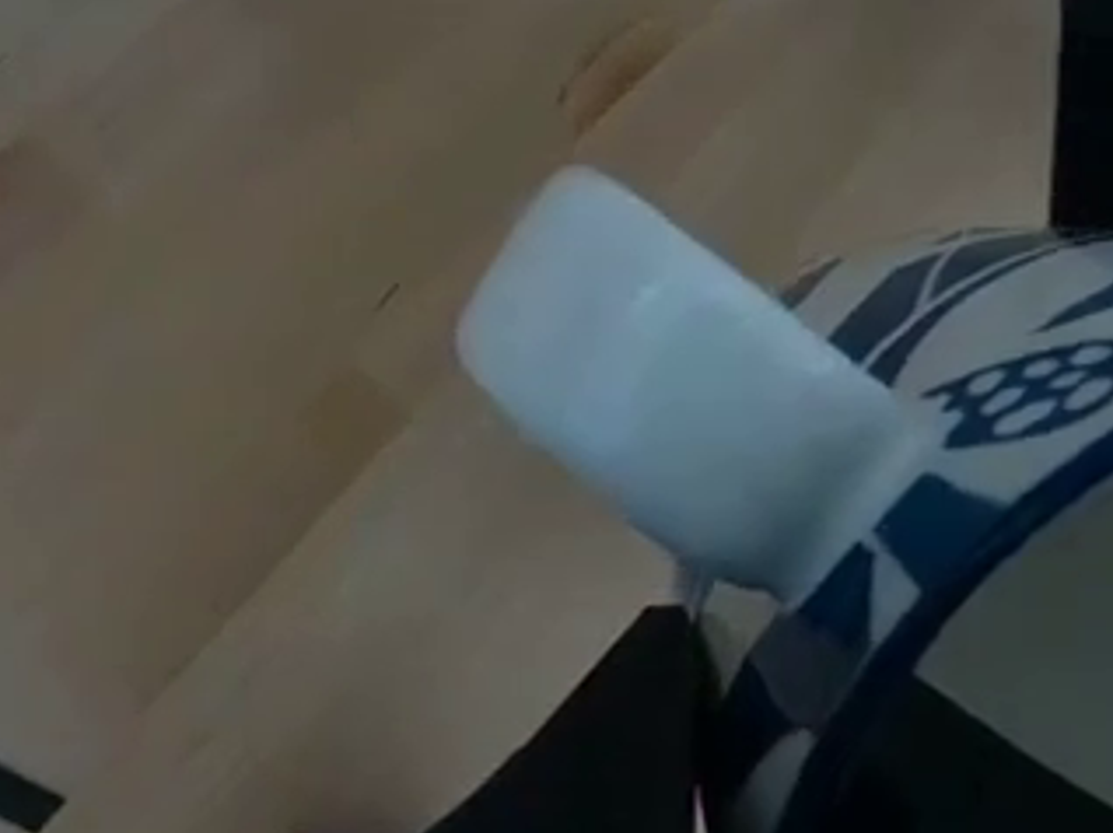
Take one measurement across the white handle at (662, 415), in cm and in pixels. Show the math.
Physical size ≈ 1.7 cm
Opposite edges: (603, 490), (759, 293)
Size in pixels = √((759 - 603)² + (490 - 293)²) = 251 px
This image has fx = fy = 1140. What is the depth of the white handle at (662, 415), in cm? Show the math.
Depth = focal length · physical size / size in pixels = 1140 · 1.7 / 251 = 7.7 cm
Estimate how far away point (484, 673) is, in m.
0.192
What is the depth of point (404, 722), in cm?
18.6
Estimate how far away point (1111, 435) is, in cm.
6.6
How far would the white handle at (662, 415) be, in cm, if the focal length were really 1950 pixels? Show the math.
Depth = focal length · physical size / size in pixels = 1950 · 1.7 / 251 = 13.2 cm
